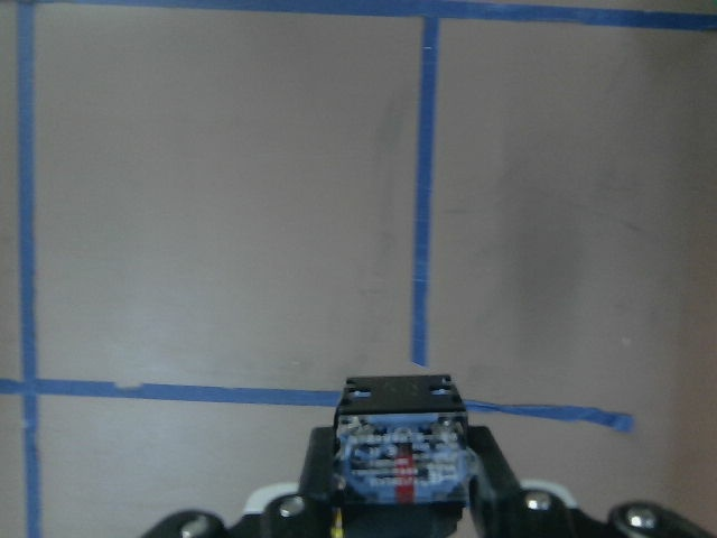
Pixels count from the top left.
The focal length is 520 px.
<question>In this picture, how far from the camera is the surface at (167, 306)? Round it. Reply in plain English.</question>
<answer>32 centimeters or so.</answer>
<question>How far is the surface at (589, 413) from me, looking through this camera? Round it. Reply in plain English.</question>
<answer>32 centimeters.</answer>
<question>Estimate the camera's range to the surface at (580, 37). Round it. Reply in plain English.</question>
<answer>Somewhere near 31 centimeters.</answer>
